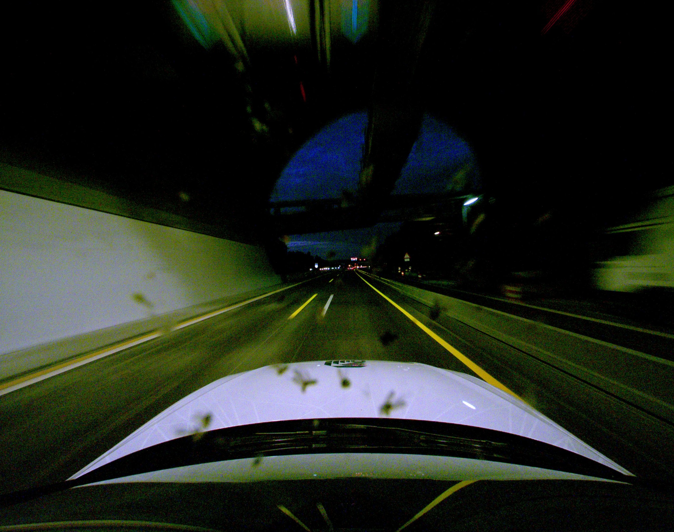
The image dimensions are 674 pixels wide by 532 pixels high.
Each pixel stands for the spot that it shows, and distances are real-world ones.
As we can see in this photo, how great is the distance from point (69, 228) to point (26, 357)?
2.91 meters

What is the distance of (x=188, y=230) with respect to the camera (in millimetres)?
9975

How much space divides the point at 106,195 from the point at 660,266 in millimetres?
13202

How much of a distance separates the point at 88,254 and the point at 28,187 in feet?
6.14

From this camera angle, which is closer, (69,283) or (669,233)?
(669,233)

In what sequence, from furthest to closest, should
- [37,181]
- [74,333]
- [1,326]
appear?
[74,333], [37,181], [1,326]

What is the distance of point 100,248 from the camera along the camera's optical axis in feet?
21.6

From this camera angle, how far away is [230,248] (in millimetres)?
13876

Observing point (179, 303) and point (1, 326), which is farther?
point (179, 303)

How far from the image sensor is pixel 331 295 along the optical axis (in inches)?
519

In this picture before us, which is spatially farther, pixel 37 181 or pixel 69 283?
pixel 69 283

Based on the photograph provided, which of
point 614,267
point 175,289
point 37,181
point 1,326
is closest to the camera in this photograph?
point 1,326

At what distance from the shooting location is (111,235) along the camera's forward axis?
6.84 meters

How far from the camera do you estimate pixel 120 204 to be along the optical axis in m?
6.83

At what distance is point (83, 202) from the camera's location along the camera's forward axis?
5964 mm

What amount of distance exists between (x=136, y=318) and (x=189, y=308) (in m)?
1.97

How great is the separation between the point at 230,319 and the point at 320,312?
277 centimetres

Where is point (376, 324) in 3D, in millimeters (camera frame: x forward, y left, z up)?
(6584, -900, -1542)

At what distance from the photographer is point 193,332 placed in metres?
6.04

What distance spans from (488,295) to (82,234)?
47.6 ft

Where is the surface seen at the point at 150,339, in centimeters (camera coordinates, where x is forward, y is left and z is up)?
(543, 412, -160)

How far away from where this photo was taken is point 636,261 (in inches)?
241

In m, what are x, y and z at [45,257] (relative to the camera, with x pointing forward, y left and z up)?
(5.41, 6.36, 0.16)
